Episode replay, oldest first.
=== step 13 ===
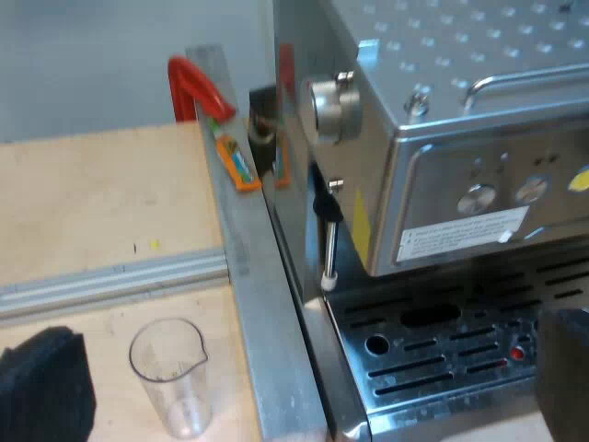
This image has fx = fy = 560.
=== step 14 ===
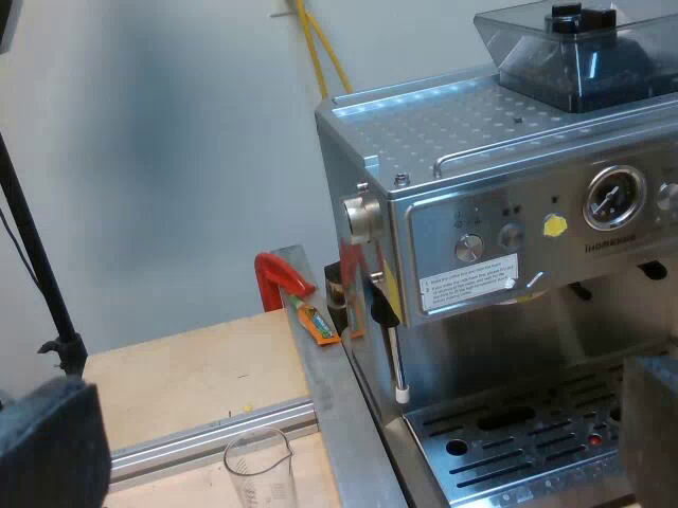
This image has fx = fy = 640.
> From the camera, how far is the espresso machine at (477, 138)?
45.0 cm
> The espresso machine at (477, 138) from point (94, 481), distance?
38.5 cm
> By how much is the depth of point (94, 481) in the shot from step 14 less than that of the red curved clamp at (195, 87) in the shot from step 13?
56.7 cm
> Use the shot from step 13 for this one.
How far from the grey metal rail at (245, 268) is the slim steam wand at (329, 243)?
11.5 cm
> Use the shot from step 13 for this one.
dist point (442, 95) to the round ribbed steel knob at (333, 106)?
7.0 cm
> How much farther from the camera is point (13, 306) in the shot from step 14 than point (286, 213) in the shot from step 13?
82.8 cm
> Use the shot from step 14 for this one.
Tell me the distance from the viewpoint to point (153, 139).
127.8 cm
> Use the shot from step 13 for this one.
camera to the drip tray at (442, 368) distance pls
45.4 cm
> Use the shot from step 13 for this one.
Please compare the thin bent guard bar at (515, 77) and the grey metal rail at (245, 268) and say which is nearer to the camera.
The thin bent guard bar
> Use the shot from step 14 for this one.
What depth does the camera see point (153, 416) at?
75.0 cm
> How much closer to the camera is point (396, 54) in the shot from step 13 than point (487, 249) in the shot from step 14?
15.8 cm
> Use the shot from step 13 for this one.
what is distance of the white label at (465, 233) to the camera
29.3 cm
